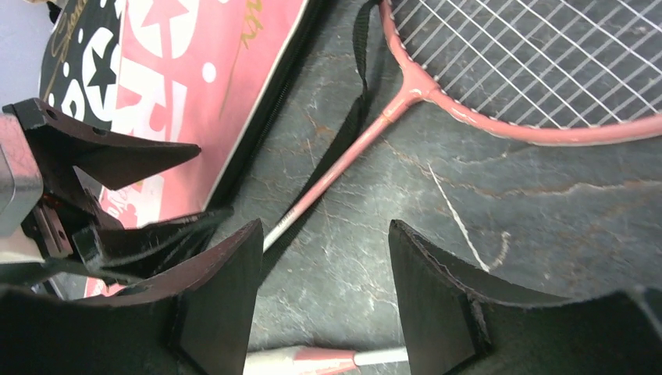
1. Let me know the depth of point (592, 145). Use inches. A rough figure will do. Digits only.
6
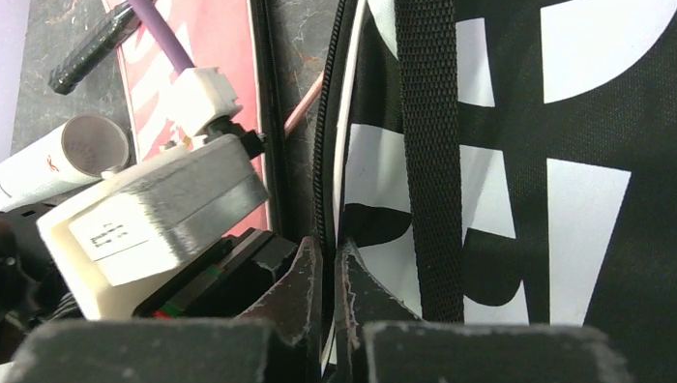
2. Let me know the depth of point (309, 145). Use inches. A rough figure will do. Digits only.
11
